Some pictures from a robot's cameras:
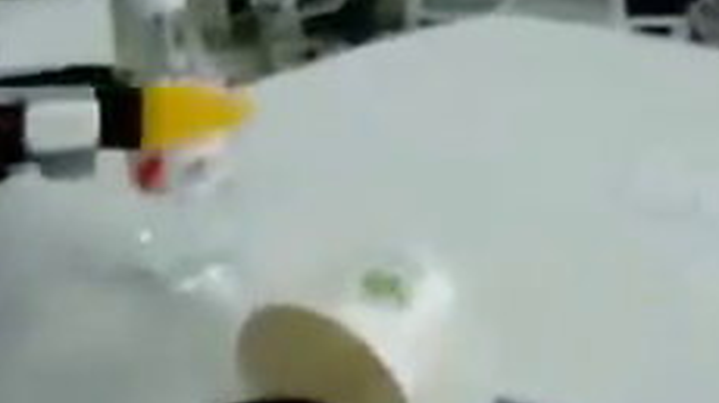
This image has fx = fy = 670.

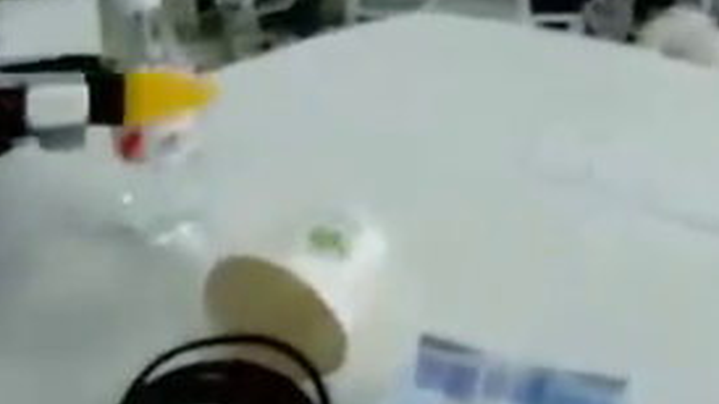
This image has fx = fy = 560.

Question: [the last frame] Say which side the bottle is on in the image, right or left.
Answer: left

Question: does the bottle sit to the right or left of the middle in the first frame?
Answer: left

